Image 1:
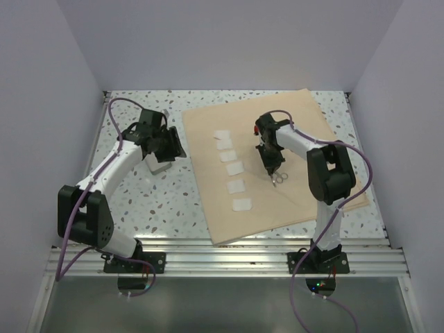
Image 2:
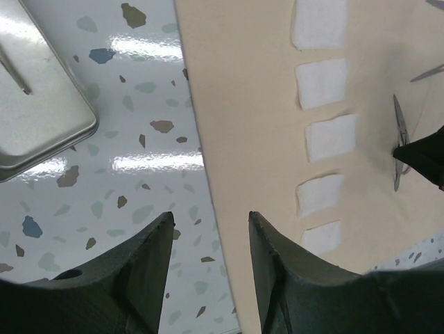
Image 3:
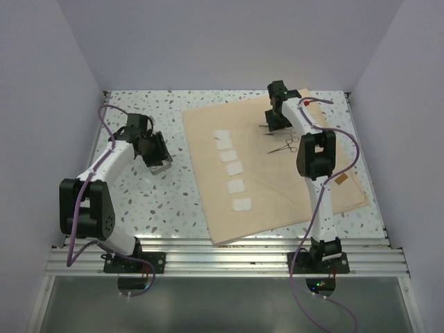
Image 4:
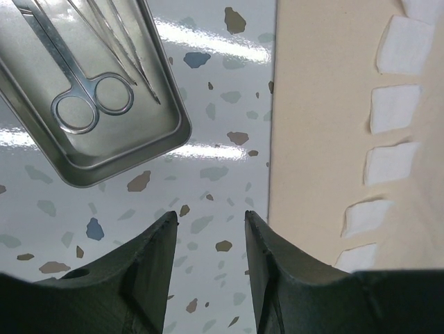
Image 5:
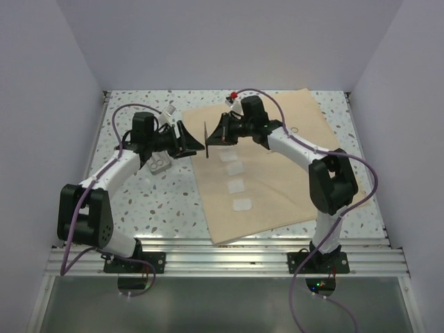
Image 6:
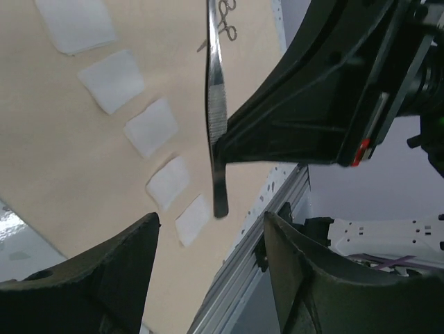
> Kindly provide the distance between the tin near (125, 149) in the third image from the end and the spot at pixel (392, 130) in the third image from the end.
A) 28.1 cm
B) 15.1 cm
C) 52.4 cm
A
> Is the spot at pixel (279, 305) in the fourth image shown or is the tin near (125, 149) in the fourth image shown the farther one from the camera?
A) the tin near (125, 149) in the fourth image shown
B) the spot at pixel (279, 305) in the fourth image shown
A
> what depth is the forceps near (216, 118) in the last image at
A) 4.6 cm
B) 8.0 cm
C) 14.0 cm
C
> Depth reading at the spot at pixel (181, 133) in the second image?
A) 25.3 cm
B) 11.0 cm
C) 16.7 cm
A
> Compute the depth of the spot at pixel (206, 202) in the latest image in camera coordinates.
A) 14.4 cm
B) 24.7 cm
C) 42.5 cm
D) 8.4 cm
C
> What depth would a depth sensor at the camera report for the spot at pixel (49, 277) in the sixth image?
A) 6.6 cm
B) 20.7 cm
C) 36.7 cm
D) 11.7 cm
A
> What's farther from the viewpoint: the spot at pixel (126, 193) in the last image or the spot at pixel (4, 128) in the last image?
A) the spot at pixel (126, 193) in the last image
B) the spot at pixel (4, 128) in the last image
A
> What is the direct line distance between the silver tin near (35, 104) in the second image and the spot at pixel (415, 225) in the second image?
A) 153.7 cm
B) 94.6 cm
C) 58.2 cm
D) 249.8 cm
C
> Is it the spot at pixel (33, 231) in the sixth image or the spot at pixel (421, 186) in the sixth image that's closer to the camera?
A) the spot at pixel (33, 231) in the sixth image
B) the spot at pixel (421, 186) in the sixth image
A
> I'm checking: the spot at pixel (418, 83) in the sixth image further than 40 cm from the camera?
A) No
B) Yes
A
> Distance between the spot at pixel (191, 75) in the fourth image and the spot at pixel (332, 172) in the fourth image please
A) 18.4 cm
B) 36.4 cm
A
